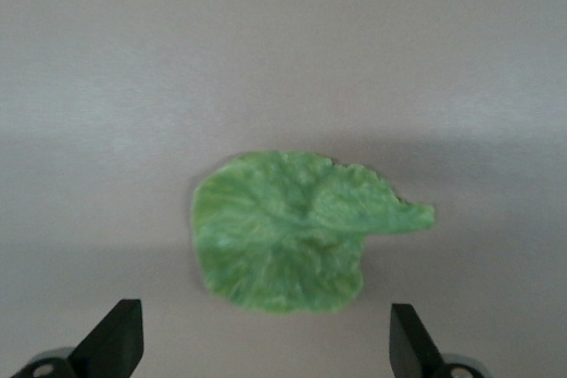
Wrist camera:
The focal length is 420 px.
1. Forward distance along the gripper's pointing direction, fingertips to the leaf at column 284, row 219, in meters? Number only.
0.106
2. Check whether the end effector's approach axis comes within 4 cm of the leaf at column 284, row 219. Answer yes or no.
Yes
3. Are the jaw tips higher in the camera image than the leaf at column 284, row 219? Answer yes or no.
No
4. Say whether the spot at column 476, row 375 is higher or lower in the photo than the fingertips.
Lower
